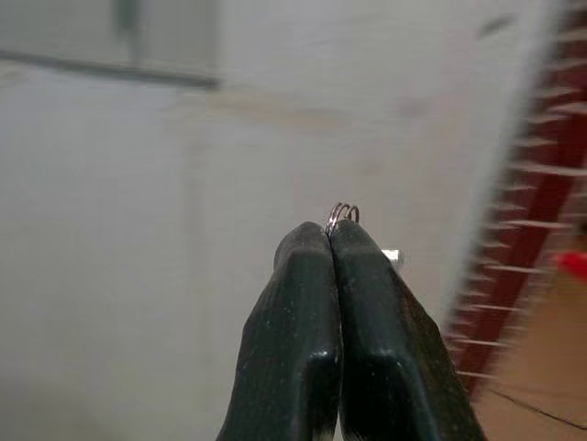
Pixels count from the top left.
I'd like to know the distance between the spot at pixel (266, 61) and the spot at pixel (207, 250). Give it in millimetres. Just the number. 223
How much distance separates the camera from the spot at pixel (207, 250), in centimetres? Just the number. 44.3
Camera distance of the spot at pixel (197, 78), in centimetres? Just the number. 35.1
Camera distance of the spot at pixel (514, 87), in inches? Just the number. 12.4
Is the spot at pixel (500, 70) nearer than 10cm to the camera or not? No.
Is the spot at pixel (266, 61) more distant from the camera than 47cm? No.
